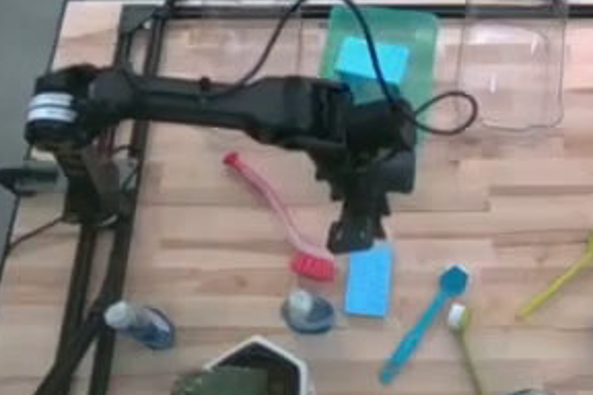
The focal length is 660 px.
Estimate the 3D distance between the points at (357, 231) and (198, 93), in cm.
23.9
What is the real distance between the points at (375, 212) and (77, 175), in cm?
38.1
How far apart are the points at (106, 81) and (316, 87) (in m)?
0.212
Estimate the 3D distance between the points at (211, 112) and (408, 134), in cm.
21.4
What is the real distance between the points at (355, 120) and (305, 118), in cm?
5.9
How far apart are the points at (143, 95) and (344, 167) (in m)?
0.239
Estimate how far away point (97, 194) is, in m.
0.886
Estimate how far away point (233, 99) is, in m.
0.682
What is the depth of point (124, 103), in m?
0.650
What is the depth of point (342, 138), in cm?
71.0
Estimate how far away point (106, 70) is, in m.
0.660
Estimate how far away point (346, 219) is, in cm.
77.6
